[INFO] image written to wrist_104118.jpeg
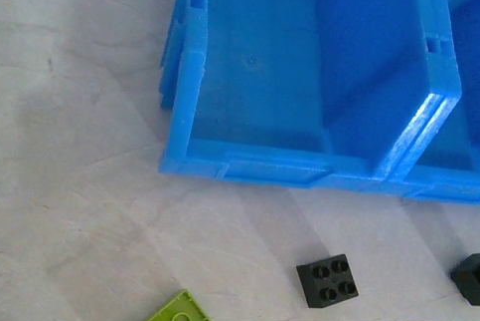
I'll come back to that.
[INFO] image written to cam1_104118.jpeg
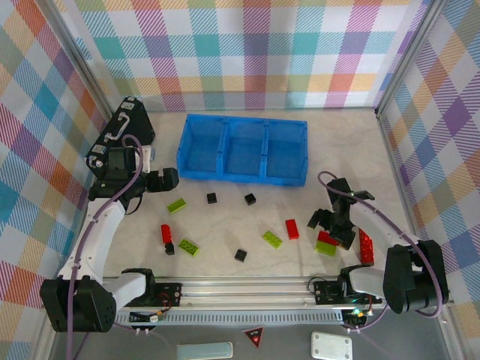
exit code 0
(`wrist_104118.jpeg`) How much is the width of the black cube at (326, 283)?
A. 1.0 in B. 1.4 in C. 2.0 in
B.
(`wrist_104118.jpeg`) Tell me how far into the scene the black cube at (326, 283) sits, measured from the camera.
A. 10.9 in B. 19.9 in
A.
